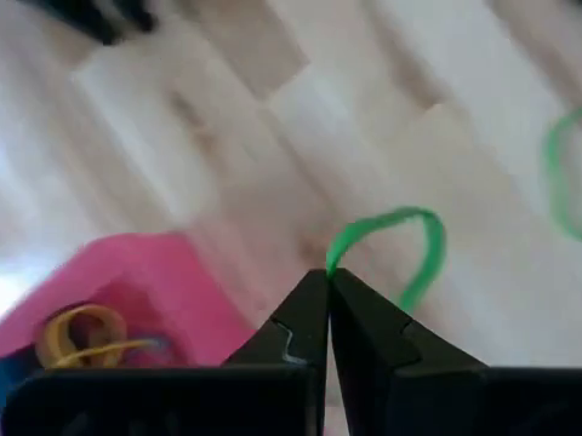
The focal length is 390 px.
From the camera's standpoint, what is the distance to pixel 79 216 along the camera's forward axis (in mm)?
282

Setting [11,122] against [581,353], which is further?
[11,122]

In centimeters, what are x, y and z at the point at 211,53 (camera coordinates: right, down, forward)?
(-4.8, -10.0, 24.0)

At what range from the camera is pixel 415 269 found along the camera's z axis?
0.224 meters

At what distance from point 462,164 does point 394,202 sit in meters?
0.042

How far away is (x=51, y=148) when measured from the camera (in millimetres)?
281

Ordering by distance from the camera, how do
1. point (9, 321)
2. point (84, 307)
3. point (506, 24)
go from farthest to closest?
point (84, 307) > point (9, 321) > point (506, 24)

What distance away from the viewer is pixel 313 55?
8.83 inches

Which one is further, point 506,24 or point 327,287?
point 506,24

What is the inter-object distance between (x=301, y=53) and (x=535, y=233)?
162mm

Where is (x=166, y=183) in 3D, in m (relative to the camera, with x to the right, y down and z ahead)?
(-0.082, -0.023, 0.260)

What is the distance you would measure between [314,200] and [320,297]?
0.152 m

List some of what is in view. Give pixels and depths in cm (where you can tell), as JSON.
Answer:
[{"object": "pink bin", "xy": [170, 297], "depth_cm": 26.9}, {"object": "green rubber band", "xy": [394, 247]}]

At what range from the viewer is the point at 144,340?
0.276 meters

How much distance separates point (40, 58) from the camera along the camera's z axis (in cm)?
27.3

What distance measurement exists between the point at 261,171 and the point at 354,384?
0.579ft

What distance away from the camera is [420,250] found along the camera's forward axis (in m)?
0.222

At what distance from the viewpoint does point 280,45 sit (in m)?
0.228
